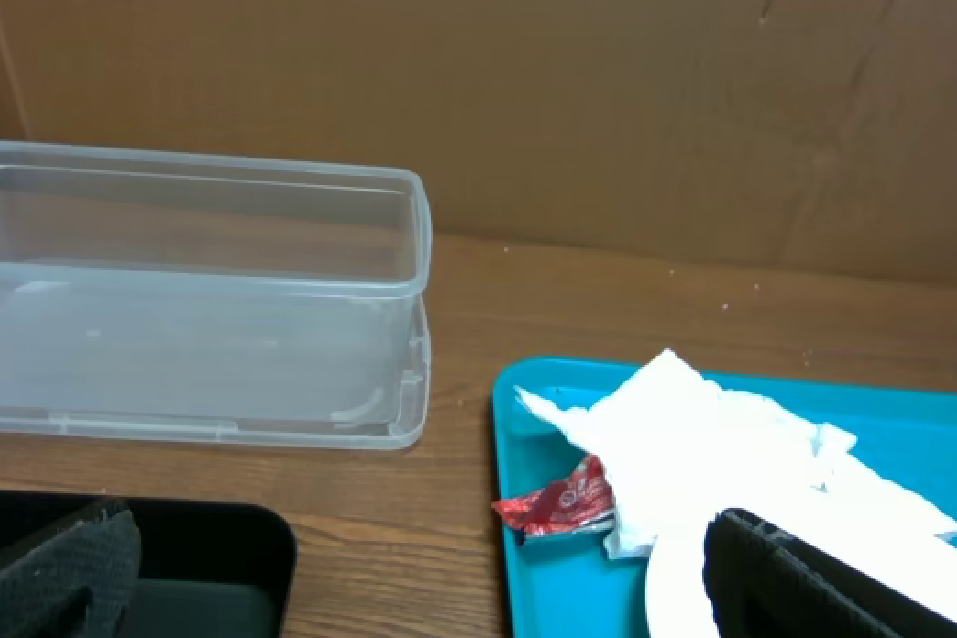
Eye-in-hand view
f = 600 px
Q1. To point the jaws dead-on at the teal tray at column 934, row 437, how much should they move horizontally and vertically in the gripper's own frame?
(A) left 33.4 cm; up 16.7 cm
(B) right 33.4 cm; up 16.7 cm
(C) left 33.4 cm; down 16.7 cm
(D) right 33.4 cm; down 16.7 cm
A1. (D)

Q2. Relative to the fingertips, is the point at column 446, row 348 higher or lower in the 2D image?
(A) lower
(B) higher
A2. (B)

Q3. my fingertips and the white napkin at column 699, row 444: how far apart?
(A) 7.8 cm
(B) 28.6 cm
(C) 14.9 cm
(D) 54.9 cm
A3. (B)

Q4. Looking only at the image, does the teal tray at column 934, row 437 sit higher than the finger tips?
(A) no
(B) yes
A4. (B)

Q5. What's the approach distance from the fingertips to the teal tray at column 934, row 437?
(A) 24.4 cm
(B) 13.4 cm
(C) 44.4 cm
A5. (A)

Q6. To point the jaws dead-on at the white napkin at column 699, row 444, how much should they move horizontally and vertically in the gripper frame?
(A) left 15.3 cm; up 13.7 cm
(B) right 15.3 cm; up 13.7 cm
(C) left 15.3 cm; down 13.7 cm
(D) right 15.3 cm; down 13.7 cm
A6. (D)

